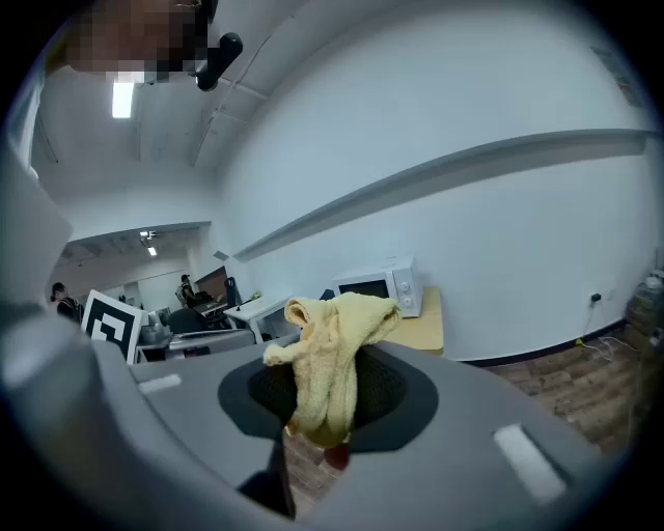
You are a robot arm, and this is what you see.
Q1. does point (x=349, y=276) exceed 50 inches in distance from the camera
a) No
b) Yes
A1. a) No

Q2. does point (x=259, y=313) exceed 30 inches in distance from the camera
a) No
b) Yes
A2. b) Yes

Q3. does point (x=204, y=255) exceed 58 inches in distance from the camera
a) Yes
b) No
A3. a) Yes

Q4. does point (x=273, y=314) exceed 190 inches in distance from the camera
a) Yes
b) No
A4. b) No

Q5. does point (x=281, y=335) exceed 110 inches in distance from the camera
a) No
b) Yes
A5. a) No

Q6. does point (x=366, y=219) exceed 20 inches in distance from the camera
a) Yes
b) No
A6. a) Yes

